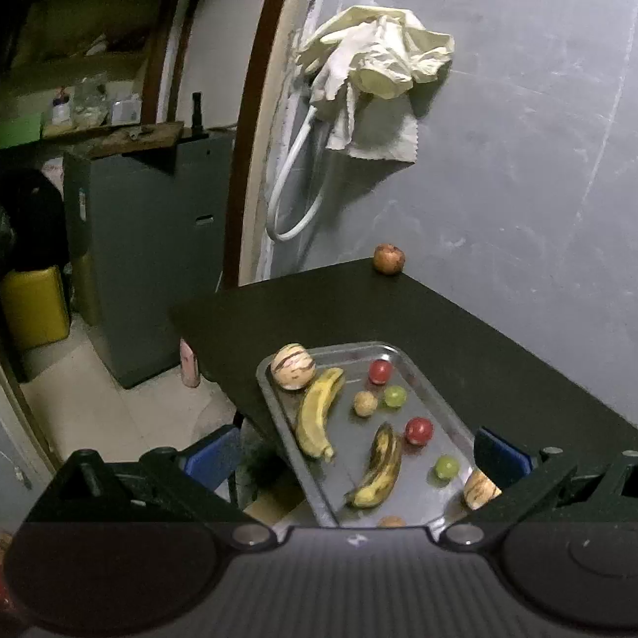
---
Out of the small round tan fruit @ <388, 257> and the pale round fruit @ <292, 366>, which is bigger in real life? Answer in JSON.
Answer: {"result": "small round tan fruit"}
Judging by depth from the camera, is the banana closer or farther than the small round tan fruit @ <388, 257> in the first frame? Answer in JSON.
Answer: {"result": "closer"}
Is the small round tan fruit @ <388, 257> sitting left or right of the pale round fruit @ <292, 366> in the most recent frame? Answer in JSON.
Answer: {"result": "right"}
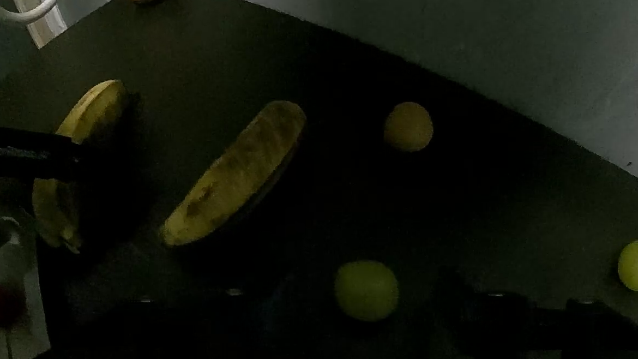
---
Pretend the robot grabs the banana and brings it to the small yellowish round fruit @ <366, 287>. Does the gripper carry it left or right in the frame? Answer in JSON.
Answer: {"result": "right"}
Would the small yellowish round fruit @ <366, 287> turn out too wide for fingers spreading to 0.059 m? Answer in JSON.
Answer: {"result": false}
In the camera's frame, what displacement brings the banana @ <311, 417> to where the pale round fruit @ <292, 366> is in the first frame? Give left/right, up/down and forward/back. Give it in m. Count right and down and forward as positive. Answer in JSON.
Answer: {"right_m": -0.025, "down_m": -0.046, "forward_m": 0.041}
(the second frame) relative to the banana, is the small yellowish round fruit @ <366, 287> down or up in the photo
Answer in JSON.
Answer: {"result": "down"}
